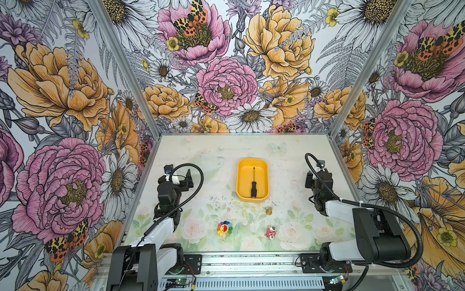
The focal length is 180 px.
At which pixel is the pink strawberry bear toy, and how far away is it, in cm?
(271, 233), 79.4 cm
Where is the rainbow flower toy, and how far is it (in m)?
(224, 228), 0.829 m
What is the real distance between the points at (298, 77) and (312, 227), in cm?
75.7
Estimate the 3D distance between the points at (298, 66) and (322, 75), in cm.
14.6
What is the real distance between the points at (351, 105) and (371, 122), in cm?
19.6
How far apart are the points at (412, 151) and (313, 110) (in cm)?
54.2
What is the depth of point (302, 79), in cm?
98.9
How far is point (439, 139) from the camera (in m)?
0.618
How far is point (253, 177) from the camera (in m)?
1.012
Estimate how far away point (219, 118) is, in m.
1.188
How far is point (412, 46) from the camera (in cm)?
70.8
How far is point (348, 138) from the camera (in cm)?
111.4
